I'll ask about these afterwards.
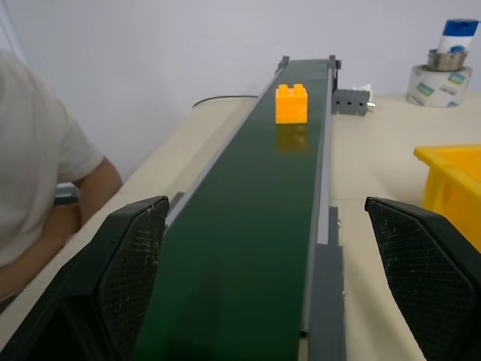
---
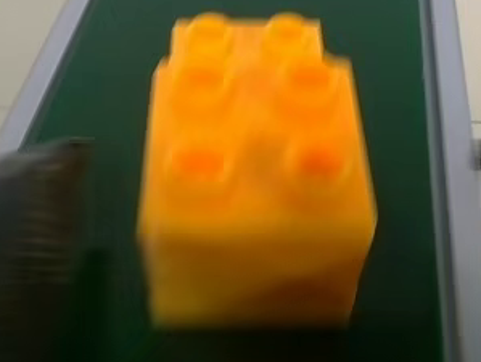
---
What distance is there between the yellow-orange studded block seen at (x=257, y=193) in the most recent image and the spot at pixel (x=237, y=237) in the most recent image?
0.6 centimetres
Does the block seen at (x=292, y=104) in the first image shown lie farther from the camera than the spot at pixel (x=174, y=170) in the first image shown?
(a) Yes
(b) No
b
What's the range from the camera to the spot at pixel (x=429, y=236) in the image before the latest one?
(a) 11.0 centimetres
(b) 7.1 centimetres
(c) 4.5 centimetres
b
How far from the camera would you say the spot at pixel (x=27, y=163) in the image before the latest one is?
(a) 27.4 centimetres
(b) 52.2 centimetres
b
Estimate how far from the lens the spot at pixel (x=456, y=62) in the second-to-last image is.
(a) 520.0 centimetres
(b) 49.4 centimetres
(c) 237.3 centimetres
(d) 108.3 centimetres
b
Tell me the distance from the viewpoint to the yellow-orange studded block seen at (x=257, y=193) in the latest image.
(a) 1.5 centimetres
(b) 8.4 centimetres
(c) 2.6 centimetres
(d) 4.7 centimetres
b
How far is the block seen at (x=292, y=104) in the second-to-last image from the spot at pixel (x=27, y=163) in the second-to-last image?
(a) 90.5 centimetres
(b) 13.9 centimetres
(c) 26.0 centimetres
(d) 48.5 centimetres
d
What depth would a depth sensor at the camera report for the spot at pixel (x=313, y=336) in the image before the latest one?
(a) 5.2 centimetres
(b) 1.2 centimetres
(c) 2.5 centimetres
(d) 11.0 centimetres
d
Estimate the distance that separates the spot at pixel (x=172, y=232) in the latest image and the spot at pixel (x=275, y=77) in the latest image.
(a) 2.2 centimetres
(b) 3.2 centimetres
b
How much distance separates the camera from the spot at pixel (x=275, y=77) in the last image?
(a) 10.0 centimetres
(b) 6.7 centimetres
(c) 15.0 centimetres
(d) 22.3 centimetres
a
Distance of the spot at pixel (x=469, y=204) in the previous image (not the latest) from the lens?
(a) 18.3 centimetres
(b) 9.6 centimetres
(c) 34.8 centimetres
a
